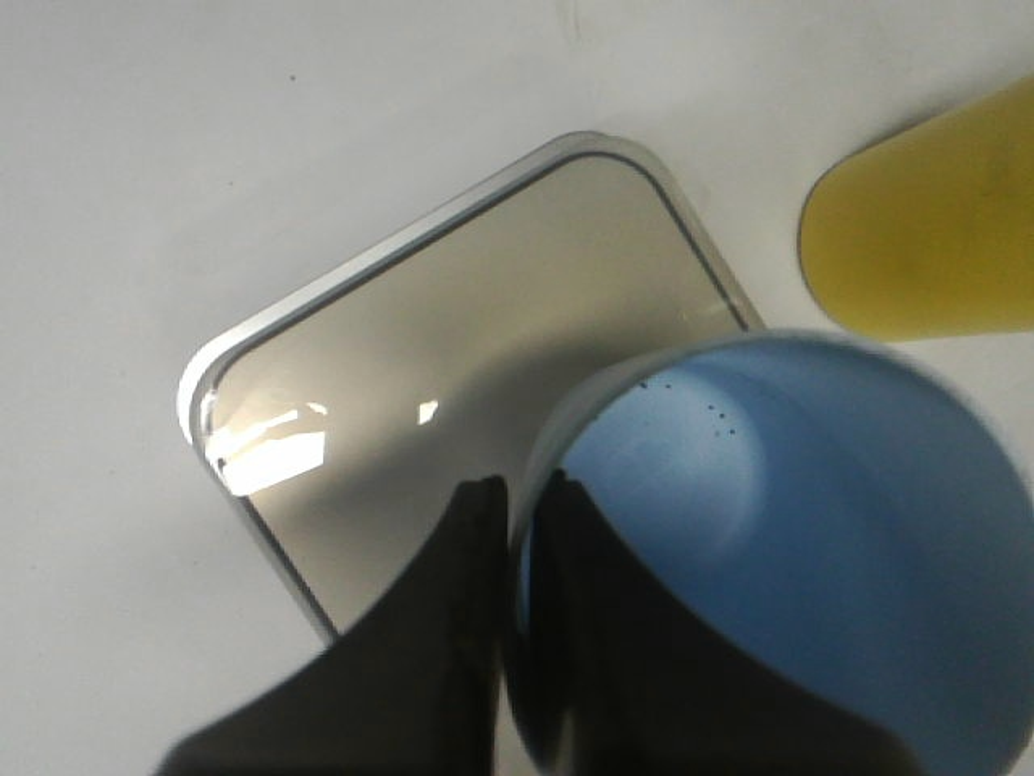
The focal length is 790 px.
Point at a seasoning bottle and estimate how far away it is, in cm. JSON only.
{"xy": [937, 227], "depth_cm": 19.5}
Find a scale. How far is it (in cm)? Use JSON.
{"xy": [470, 340], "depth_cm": 20.1}
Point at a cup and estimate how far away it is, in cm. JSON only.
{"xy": [808, 535], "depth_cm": 17.1}
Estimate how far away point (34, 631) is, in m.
0.215
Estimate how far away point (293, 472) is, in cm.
19.4
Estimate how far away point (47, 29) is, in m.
0.223
